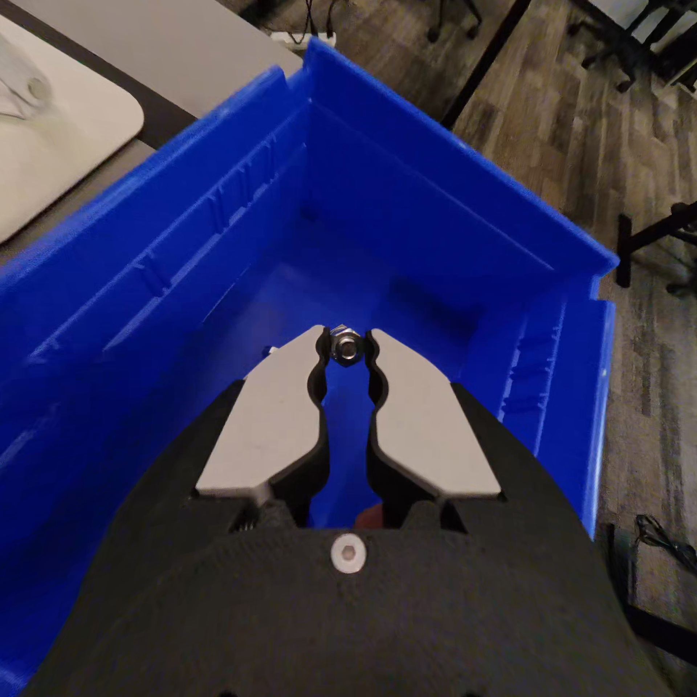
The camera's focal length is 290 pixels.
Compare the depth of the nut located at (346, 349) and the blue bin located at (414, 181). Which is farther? The blue bin
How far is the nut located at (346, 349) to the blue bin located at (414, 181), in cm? 12cm
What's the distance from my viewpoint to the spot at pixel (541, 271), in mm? 197mm
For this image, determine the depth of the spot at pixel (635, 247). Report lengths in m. 1.67m
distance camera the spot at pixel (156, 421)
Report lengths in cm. 17cm
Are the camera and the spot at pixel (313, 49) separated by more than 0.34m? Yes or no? No
